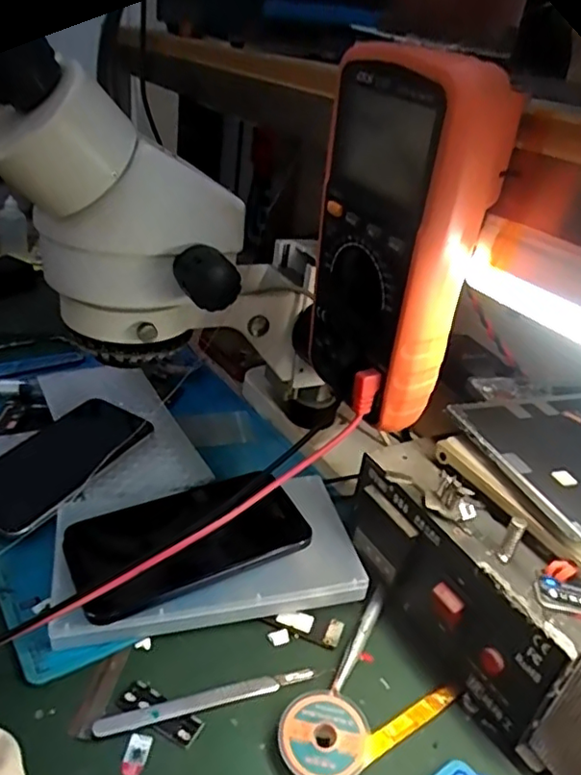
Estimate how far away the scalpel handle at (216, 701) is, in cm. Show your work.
Edges: (91, 731), (315, 672)
Physical size ~ 12.4 cm
Size in the image = sqrt((315 - 91)**2 + (731 - 672)**2) = 232 px
Focal length ~ 600 px
Distance from the camera = focal length * physical size / size in the image = 600 * 12.4 / 232 = 32.1 cm
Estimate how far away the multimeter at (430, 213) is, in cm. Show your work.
Edges: (452, 51), (368, 420)
Physical size ~ 19.1 cm
Size in the image = sqrt((452 - 368)**2 + (420 - 51)**2) = 378 px
Distance from the camera = focal length * physical size / size in the image = 600 * 19.1 / 378 = 30.3 cm
